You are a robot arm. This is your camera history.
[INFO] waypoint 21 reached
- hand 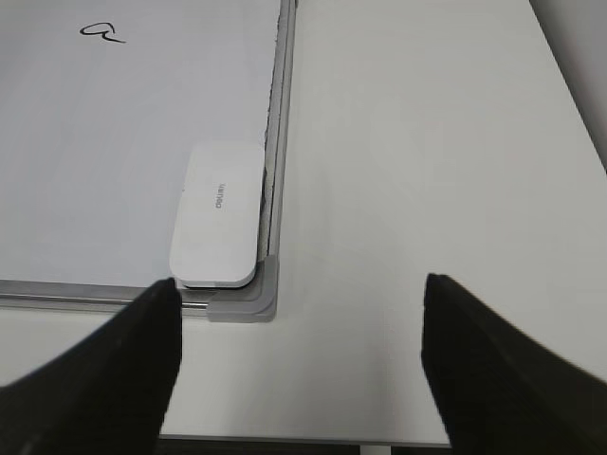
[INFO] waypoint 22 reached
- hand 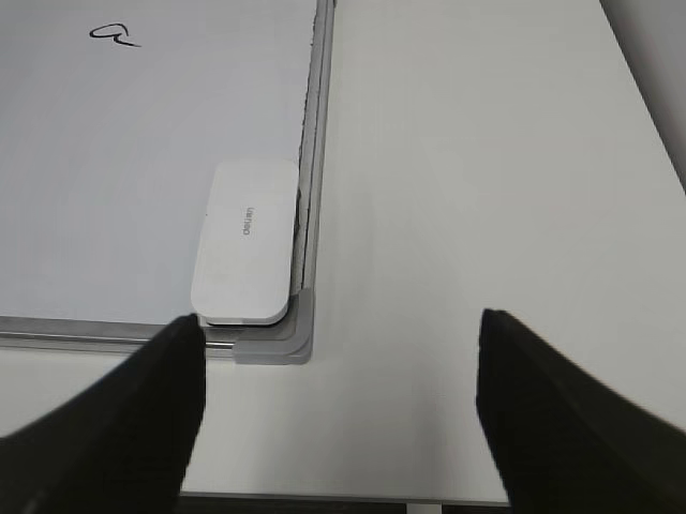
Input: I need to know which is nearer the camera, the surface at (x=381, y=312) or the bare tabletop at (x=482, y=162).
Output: Depth-wise, of the surface at (x=381, y=312) and the bare tabletop at (x=482, y=162), the nearer is the surface at (x=381, y=312).
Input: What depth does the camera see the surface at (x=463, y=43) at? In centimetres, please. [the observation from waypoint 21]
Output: The camera is separated from the surface at (x=463, y=43) by 52.3 cm.
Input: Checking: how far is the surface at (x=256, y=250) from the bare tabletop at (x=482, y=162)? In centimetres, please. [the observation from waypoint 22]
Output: Straight-line distance, the surface at (x=256, y=250) to the bare tabletop at (x=482, y=162): 20.3 cm.
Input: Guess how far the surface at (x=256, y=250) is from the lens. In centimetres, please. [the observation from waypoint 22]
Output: The surface at (x=256, y=250) lies at roughly 35.2 cm from the camera.
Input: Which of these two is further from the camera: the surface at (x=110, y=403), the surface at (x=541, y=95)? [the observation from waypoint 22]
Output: From the camera's viewpoint, the farther of the surface at (x=110, y=403) and the surface at (x=541, y=95) is the surface at (x=541, y=95).
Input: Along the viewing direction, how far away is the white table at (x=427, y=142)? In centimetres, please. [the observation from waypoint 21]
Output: The z-distance from the camera to the white table at (x=427, y=142) is 43.7 cm.
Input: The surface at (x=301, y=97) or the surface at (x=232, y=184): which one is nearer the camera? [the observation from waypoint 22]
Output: In the comparison between the surface at (x=301, y=97) and the surface at (x=232, y=184), the closer to the camera is the surface at (x=232, y=184).
